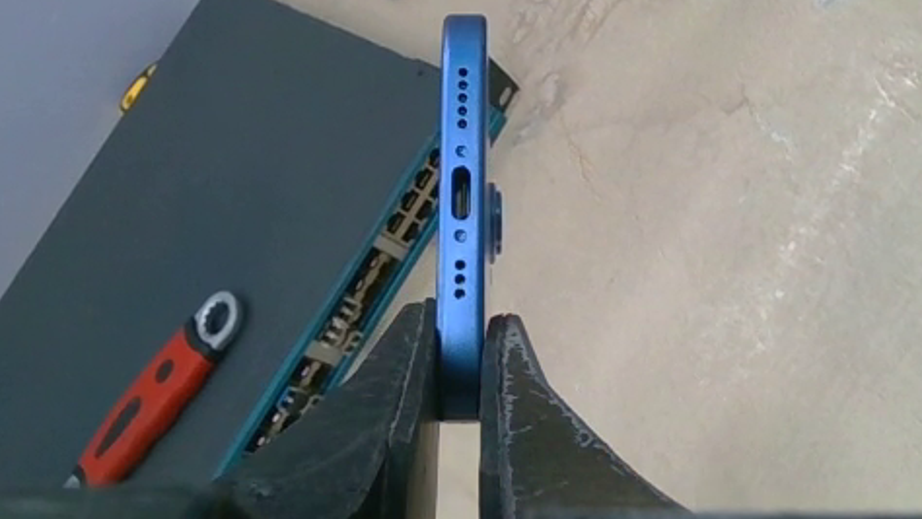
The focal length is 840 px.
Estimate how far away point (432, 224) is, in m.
0.467
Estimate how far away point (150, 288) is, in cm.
51.2
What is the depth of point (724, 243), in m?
0.379
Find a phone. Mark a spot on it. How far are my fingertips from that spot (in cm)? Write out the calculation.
Where the fingertips would meet: at (465, 329), depth ≈ 14.8 cm
Phone: at (465, 195), depth ≈ 13.3 cm
Ahead = object depth − fingertip depth = 13.3 − 14.8 = -1.5 cm
Right of the fingertips ≈ 0.1 cm
Down from the fingertips ≈ -2.4 cm
Distance = √(ahead² + right² + down²) = √((-1.5)² + 0.1² + (-2.4)²) = 2.8 cm
